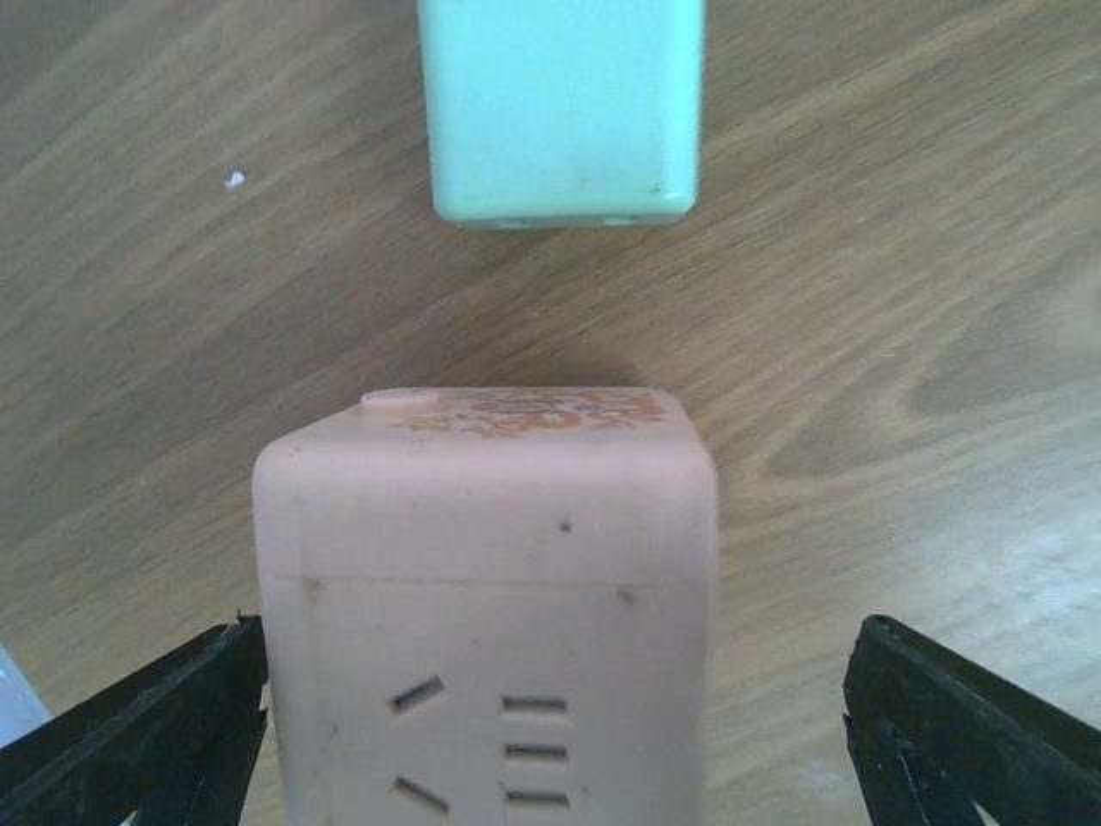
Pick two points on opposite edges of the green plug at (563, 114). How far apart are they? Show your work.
True size ≈ 4.0 cm
Edges: (427, 114), (699, 114)
Size in the image = 699 - 427 = 272 px
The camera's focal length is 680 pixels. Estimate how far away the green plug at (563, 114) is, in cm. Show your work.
Depth = focal length × true size / size in the image = 680 × 4.0 / 272 = 10.0 cm
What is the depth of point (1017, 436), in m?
0.123
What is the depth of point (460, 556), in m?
0.076
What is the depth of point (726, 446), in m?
0.129
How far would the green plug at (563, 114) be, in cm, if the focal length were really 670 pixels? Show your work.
Depth = focal length × true size / size in the image = 670 × 4.0 / 272 = 9.9 cm
